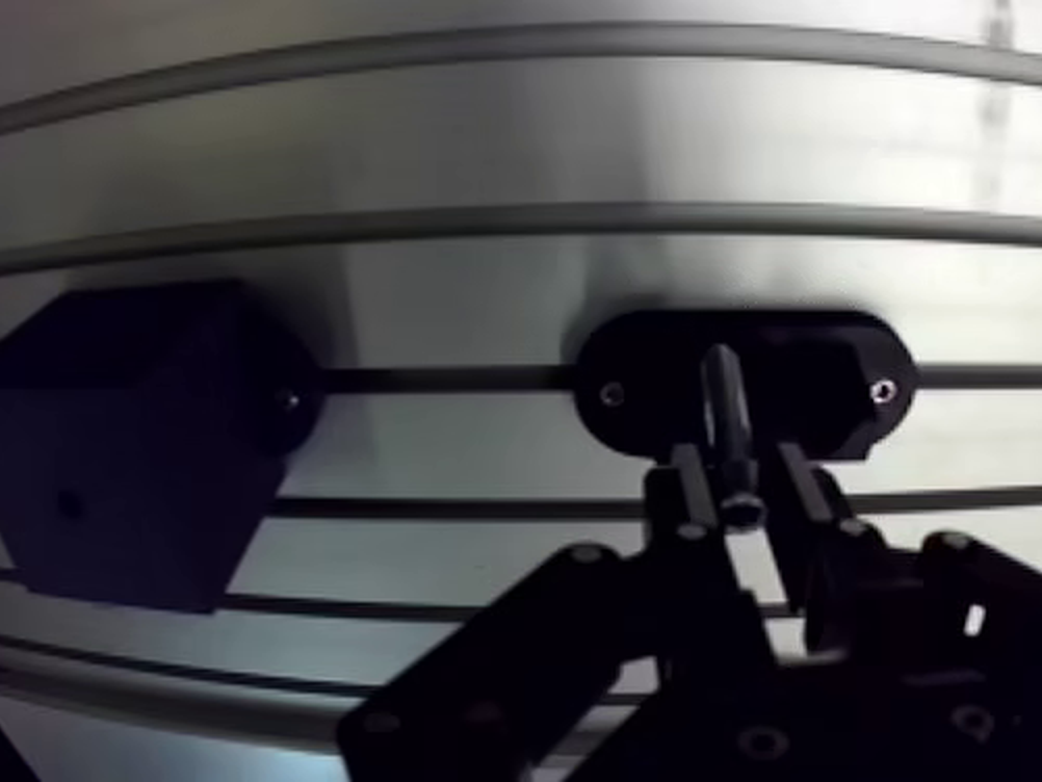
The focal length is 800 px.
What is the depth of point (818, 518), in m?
0.143
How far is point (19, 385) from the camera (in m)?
0.169
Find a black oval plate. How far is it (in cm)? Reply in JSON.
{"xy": [843, 385], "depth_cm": 22.8}
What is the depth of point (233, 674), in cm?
32.2
